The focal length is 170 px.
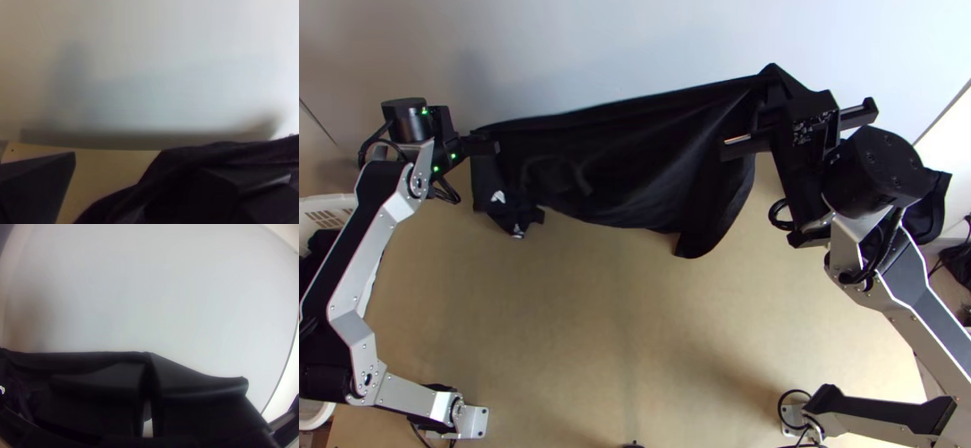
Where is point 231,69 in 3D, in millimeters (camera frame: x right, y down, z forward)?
(243, -121, 451)

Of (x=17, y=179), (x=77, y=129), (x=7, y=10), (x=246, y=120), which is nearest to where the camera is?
(x=17, y=179)

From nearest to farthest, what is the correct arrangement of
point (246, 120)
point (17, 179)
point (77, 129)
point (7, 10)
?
point (17, 179) → point (7, 10) → point (77, 129) → point (246, 120)

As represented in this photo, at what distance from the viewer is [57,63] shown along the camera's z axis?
1.192 feet

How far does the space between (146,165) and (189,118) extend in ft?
0.756

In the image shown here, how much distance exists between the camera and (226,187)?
58 mm

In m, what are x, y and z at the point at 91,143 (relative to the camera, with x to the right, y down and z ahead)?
(-0.203, 0.115, 0.577)

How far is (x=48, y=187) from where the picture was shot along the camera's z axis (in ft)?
0.220

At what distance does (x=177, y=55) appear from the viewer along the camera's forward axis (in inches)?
15.92

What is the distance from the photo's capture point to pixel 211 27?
14.26 inches

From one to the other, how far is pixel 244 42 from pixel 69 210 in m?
0.593

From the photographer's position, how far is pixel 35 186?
57 mm

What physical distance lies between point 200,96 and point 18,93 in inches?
21.33

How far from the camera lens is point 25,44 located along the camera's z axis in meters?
0.309

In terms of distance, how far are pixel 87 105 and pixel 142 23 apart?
27.0cm

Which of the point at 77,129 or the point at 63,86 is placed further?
the point at 77,129

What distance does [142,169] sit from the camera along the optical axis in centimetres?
40.0

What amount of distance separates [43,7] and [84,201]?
1.420 feet

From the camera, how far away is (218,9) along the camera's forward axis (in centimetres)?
33.1

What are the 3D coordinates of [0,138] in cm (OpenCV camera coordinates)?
(-61.1, 11.4, 50.7)

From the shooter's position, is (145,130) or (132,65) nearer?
(132,65)

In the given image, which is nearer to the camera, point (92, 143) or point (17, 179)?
point (17, 179)

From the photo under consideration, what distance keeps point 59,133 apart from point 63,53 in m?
0.293
